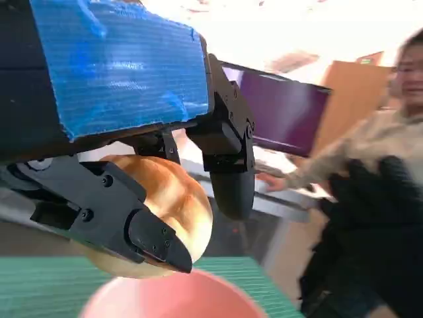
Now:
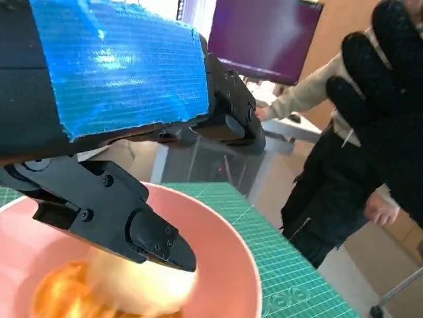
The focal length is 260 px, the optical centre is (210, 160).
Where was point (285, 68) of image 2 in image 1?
[297, 141]
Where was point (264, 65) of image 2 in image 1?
[277, 138]
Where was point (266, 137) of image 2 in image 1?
[281, 205]
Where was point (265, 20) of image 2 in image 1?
[277, 100]
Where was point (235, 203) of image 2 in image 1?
[255, 281]
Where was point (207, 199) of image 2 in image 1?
[229, 277]
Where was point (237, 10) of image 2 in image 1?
[252, 92]
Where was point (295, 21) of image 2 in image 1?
[304, 101]
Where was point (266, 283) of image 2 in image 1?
out of view
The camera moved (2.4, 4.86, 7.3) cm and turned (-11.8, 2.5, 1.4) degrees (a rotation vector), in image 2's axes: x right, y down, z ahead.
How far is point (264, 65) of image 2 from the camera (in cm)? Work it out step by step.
In image 1: (277, 138)
Lens distortion: small
Corrected for the turn = (277, 138) rotated by (11.8, -2.5, -1.4) degrees = (266, 81)
Parallax in y = 81 - 65 = 16 px
Pixels from centre = 81 - 160 = -79 px
Depth = (focal length * move down - pixels from centre * move ahead) / parallax = (260 * 4.86 - (-79) * 7.3) / 16 = (1263.6 - (-576.7)) / 16 = 1840.3 / 16 = 115.0 cm
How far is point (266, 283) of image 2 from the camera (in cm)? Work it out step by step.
In image 1: out of view, so can't triangulate
Depth by eye: about 31.3 cm
